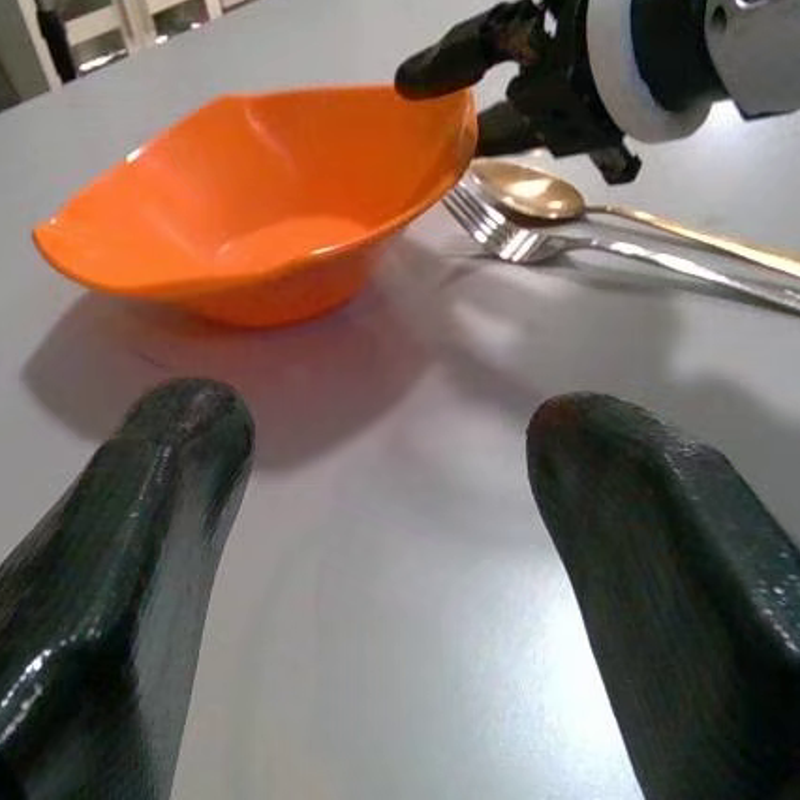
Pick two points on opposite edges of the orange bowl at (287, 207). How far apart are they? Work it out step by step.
True size ≈ 16.9 cm
Edges: (33, 231), (443, 193)
Size in pixels = sqrt((443 - 33)^2 + (231 - 193)^2) = 412 px
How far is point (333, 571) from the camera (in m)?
0.215
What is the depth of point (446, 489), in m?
0.235
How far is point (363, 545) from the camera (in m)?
0.221
